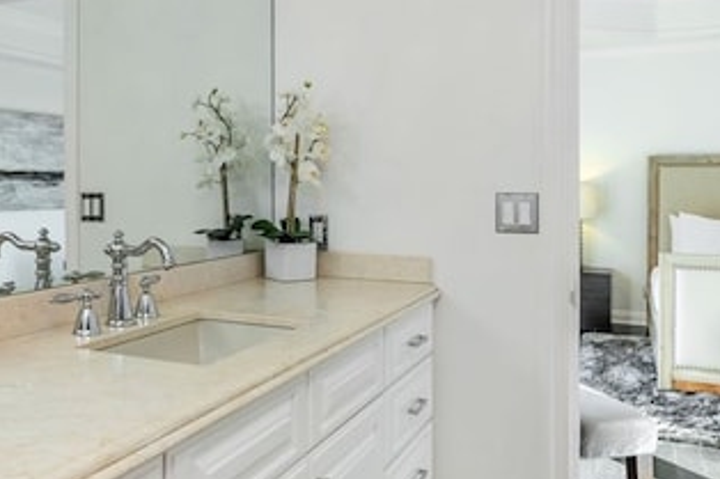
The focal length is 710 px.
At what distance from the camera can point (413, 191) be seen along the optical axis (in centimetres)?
228

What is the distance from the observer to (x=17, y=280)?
151 cm

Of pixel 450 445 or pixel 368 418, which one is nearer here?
pixel 368 418

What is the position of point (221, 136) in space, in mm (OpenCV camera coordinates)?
(-464, -343, 2292)

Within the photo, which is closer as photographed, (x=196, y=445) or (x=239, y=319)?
(x=196, y=445)

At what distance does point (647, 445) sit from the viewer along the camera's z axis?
2504 millimetres

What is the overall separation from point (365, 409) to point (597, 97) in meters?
4.82

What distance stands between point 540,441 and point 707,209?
4046 mm

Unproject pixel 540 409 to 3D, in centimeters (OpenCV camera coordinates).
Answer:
(50, 48, 220)

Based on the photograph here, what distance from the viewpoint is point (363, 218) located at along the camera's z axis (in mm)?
2349

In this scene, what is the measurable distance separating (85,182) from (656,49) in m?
5.06

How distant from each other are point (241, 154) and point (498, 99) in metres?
0.85

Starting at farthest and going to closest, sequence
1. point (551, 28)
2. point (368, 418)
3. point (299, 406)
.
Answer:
point (551, 28), point (368, 418), point (299, 406)

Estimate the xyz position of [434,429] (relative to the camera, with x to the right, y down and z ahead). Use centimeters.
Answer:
(21, 57, 230)

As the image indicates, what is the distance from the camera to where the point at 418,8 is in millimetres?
2219

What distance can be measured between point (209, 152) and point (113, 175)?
0.45 meters

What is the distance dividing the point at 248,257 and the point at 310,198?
29 centimetres

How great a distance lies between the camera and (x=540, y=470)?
2208 millimetres

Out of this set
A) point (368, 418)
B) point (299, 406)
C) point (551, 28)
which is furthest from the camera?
point (551, 28)

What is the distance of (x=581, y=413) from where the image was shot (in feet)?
8.20

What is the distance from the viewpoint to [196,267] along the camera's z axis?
2122 mm

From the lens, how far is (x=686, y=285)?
4.15m

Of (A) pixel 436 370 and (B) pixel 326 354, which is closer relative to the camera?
(B) pixel 326 354
